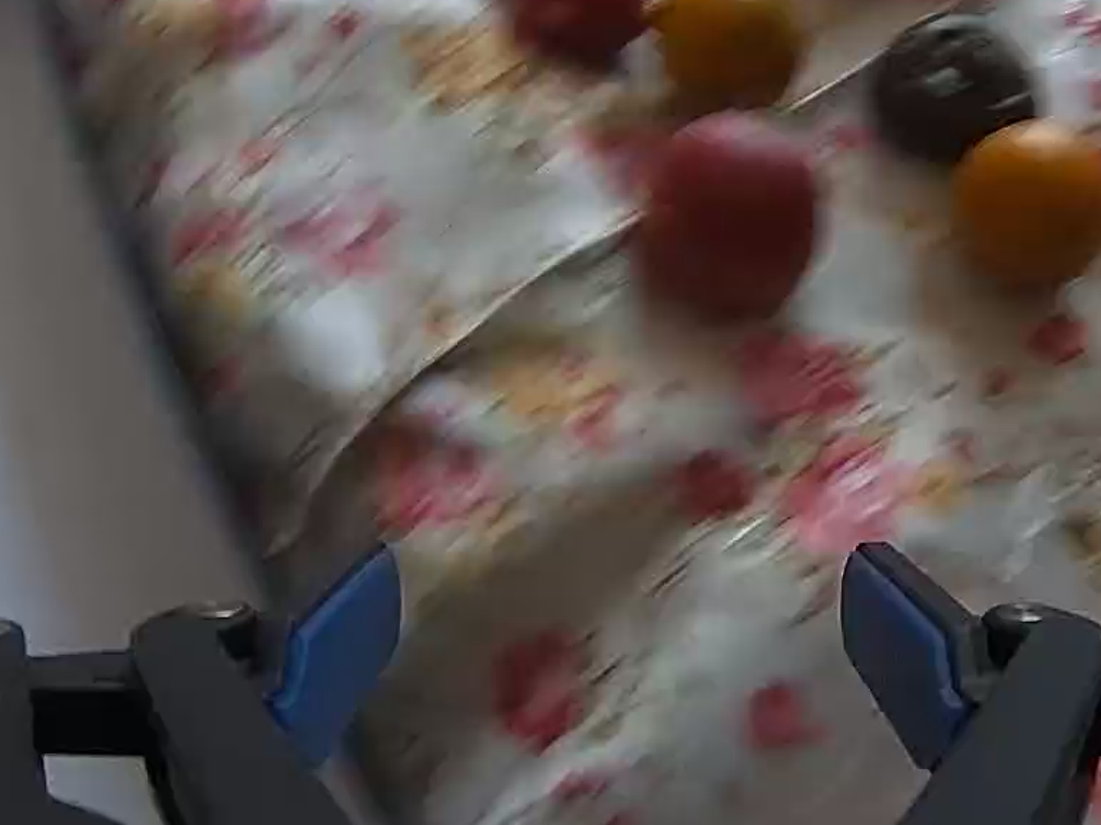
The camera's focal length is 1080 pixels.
**2 inches: is the red fruit at 730,222 wider than that?
(A) Yes (B) No**
(B)

**Depth to the orange fruit at 1040,191, please.
(A) 8.6 inches (B) 6.0 inches**
(A)

